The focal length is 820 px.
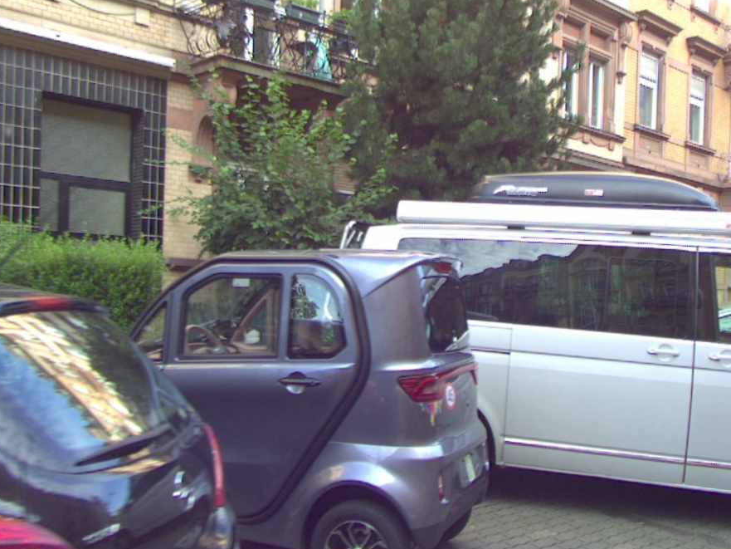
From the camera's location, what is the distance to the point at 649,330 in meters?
5.54

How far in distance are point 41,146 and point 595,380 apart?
8579mm

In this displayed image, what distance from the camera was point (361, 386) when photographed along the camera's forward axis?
153 inches

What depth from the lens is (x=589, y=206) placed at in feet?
18.9

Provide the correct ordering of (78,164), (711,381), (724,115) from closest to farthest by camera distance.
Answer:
(711,381) < (78,164) < (724,115)

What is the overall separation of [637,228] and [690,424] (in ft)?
4.34

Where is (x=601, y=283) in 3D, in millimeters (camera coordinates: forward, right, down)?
(5619, 1593, 65)

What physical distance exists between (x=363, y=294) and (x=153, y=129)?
29.4ft

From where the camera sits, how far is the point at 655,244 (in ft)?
18.3

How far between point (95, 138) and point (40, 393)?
1007 centimetres

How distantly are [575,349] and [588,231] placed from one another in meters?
0.81

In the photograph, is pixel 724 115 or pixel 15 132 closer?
pixel 15 132

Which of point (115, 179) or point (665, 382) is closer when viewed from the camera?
point (665, 382)

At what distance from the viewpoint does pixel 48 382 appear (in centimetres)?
258

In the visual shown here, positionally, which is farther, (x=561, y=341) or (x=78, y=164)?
(x=78, y=164)

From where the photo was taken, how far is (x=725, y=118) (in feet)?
80.7

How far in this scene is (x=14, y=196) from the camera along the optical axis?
10.7 m

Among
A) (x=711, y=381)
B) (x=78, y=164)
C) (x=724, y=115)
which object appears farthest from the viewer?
(x=724, y=115)

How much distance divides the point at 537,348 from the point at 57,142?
8.19m

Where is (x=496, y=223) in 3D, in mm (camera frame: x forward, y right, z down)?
(5965, 941, -343)

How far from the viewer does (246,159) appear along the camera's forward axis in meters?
11.2

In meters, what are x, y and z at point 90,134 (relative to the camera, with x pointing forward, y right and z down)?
(11.72, -3.92, -1.89)

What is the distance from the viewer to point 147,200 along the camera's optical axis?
39.3 ft
